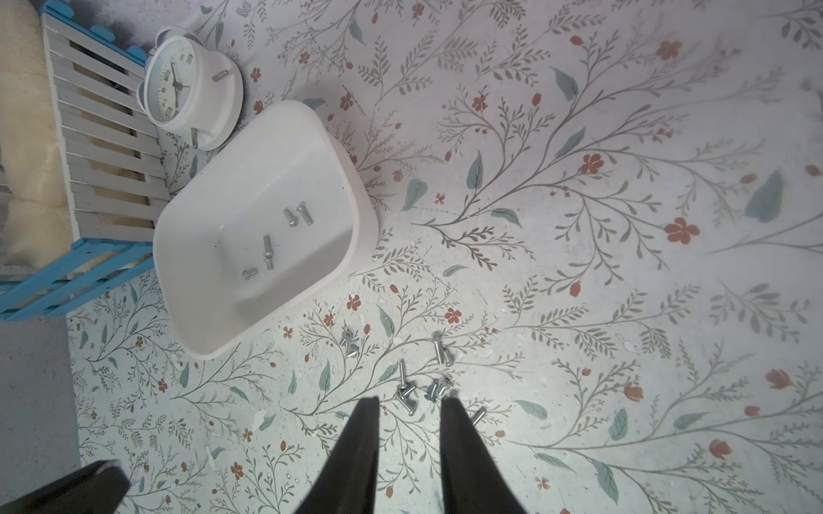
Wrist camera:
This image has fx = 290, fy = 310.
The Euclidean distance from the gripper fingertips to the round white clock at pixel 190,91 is 0.392 m.
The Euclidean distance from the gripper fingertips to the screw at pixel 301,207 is 0.272 m.
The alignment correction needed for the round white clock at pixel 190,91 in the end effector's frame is 0.244 m to the left and 0.093 m up.
